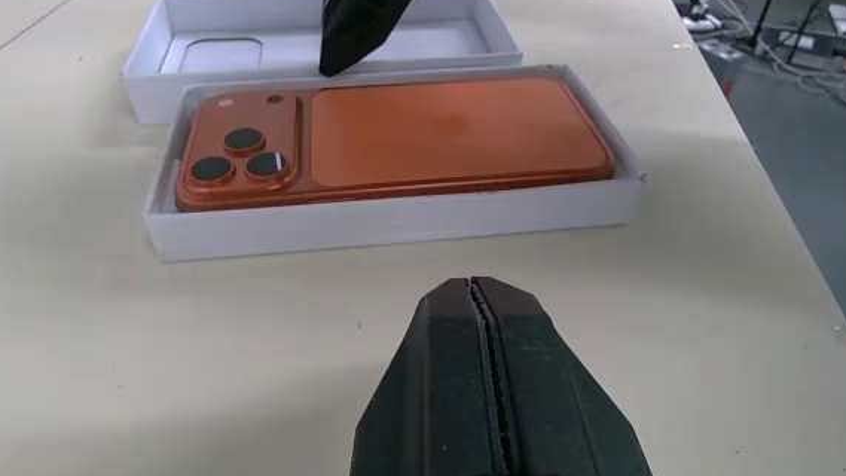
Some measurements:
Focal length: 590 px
**Question:** What would a ruler say the white box at (x=347, y=223) is, lengthwise, in m?
**Answer:** 0.176 metres

**Question:** In the actual world, the white box at (x=347, y=223) is how far from the phone at (x=263, y=149), in m?
**Answer:** 0.045 metres

**Question:** i need the depth for the white box at (x=347, y=223)
Use m.
**Answer:** 0.203 metres

